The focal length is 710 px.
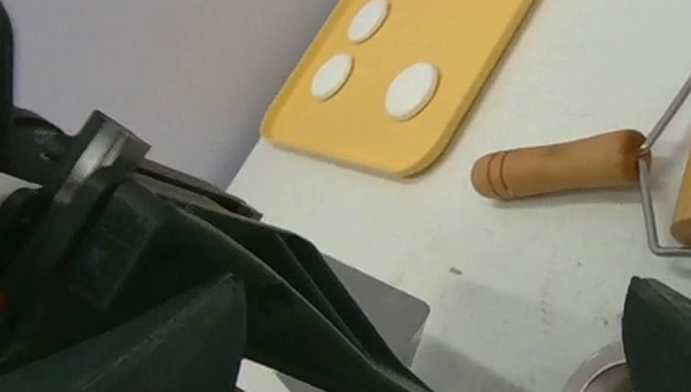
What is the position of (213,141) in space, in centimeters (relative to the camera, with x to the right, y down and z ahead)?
(-13.6, -5.7, 78.4)

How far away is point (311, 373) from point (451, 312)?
0.259 metres

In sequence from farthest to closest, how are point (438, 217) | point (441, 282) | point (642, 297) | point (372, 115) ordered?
point (372, 115)
point (438, 217)
point (441, 282)
point (642, 297)

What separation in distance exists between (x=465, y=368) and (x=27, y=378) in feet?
1.058

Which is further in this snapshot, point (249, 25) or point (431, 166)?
point (249, 25)

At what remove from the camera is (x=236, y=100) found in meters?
0.789

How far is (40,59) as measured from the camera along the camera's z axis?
0.696 meters

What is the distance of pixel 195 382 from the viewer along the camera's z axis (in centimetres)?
12.1

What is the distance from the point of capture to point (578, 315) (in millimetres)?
348

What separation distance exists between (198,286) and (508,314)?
28.1 cm

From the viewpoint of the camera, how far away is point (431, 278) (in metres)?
0.451

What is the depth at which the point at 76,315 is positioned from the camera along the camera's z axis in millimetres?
141

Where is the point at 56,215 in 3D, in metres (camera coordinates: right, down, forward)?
(-0.053, 0.004, 0.142)

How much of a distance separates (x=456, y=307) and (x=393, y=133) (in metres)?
0.198

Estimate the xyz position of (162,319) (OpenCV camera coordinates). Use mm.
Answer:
(-28, 19, 117)

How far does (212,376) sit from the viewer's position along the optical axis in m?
0.130

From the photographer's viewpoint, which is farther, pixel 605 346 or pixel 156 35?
pixel 156 35

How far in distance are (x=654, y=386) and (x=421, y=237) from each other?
0.363 meters

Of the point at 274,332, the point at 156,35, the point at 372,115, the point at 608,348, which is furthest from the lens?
the point at 156,35

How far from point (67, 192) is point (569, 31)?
411mm

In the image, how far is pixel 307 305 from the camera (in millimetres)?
170

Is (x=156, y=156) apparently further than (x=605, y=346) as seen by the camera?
Yes

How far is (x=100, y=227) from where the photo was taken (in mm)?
138
